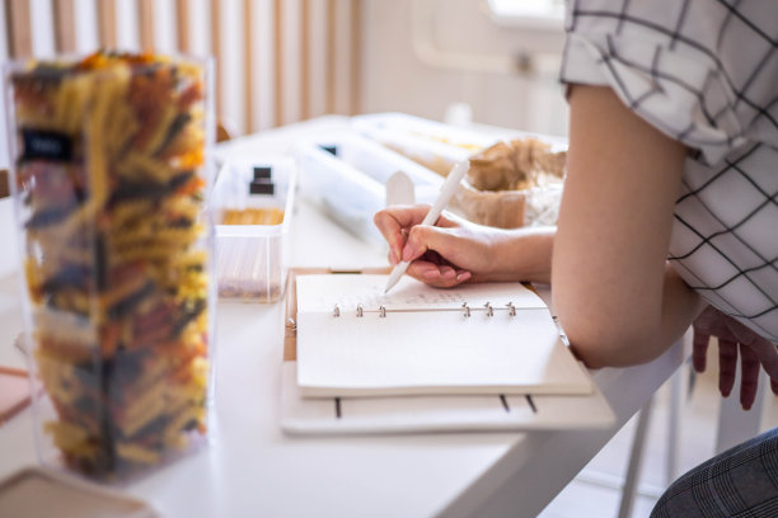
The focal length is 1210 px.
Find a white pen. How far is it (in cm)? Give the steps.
Pixel: (432, 215)
Edges: (384, 293), (467, 160)
Size in pixels = sqrt((467 - 384)^2 + (293 - 160)^2) = 157 px
Actual size ≈ 12.4 cm
Distance = focal length * actual size / size in pixels = 1210 * 12.4 / 157 = 95.6 cm
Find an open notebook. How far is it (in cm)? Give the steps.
Pixel: (429, 340)
Edges: (299, 330), (571, 353)
Size in pixels = sqrt((571 - 299)^2 + (353 - 330)^2) = 273 px
Actual size ≈ 19.3 cm
Distance = focal length * actual size / size in pixels = 1210 * 19.3 / 273 = 85.5 cm
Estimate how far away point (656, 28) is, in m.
0.76
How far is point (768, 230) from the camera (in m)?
0.84
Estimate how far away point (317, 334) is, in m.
0.86
